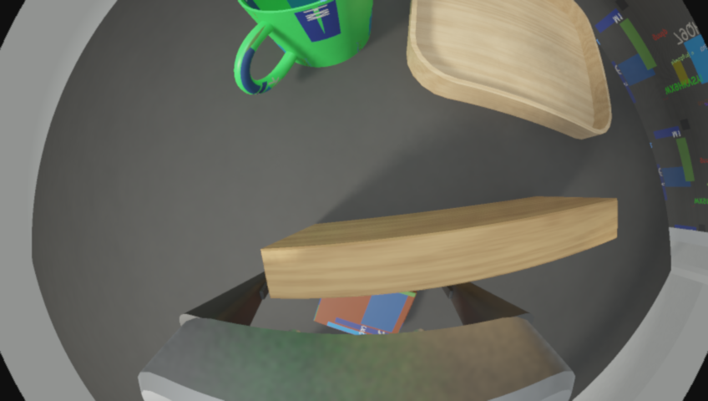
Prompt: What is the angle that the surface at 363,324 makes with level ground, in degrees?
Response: 0

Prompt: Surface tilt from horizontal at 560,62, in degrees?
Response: 0

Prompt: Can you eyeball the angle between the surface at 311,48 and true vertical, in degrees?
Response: 5

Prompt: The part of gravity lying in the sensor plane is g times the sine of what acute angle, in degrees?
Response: 6

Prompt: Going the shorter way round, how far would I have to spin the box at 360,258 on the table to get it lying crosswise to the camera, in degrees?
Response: 7

